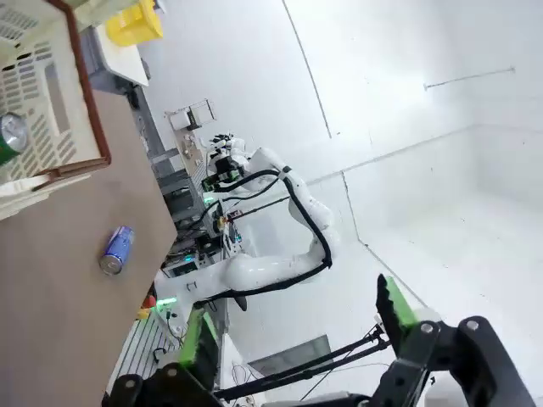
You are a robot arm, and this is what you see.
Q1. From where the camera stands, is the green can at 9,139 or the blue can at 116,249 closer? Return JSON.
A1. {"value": "green can"}

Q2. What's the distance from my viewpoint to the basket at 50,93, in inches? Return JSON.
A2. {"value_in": 12.8}

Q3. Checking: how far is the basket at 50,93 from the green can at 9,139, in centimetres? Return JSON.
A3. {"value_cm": 12.0}

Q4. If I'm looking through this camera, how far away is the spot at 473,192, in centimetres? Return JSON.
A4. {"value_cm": 463.4}

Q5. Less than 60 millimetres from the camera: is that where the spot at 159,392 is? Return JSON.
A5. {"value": false}

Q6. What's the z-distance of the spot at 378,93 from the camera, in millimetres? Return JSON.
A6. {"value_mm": 4112}

